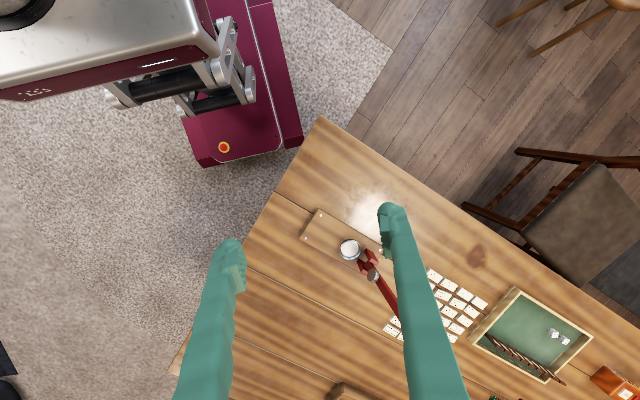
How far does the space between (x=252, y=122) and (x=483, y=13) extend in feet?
4.232

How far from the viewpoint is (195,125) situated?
1.077 meters

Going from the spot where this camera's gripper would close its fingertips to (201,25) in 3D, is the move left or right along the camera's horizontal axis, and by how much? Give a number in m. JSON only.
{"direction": "left", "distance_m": 0.132}

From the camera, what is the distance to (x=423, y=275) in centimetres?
9.0

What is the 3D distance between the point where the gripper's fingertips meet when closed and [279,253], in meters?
0.510

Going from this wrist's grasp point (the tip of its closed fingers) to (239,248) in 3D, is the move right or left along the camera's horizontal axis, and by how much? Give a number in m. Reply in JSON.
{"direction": "left", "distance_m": 0.048}

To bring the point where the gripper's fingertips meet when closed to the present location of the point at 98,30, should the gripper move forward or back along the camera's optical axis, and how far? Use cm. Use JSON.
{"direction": "forward", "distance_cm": 8.6}

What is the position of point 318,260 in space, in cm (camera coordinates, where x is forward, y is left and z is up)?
(66.6, 0.4, -17.0)

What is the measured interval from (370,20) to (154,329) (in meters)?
2.239

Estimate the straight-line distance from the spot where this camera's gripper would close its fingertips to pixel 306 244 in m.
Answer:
0.491

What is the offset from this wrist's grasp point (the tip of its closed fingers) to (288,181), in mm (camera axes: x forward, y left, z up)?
(435, 74, 73)

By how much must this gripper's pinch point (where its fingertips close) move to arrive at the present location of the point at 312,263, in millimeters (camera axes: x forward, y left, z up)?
(496, 15, -154)

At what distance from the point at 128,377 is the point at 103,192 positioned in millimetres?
1319

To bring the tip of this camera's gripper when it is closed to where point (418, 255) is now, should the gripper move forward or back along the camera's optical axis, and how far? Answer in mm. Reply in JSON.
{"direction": "back", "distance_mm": 68}

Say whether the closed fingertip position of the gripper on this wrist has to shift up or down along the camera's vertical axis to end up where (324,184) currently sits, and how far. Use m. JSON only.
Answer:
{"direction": "up", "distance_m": 0.066}

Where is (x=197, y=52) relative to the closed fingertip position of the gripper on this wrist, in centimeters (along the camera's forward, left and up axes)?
(12.8, 14.9, 21.3)

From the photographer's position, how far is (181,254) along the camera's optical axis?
4.719 feet

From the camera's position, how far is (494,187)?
1431 millimetres

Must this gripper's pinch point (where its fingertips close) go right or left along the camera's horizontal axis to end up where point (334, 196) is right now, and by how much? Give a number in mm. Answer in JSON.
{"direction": "right", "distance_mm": 45}

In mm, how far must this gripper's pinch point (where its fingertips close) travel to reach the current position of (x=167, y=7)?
294
